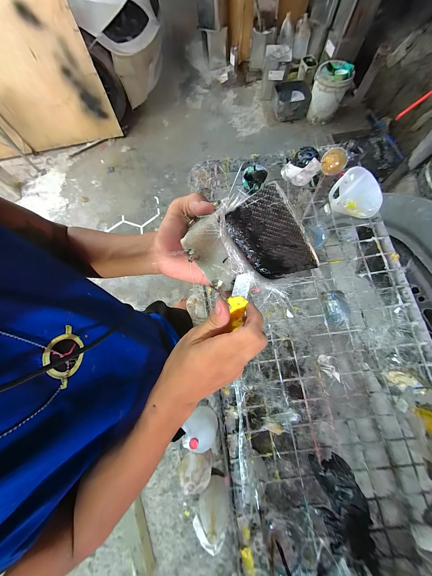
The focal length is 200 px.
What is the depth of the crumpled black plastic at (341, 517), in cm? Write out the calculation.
Endpoints: (331, 452), (356, 561)
Actual size ≈ 26.6 cm
Apparent size = sqrt((356 - 331)^2 + (561 - 452)^2) = 112 px
Distance from the camera = focal length * actual size / apparent size = 200 * 26.6 / 112 = 47.5 cm
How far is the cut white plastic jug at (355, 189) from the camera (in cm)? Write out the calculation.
Endpoints: (328, 194), (382, 194)
Actual size ≈ 17.5 cm
Apparent size = 382 - 328 = 54 px
Distance from the camera = focal length * actual size / apparent size = 200 * 17.5 / 54 = 64.8 cm
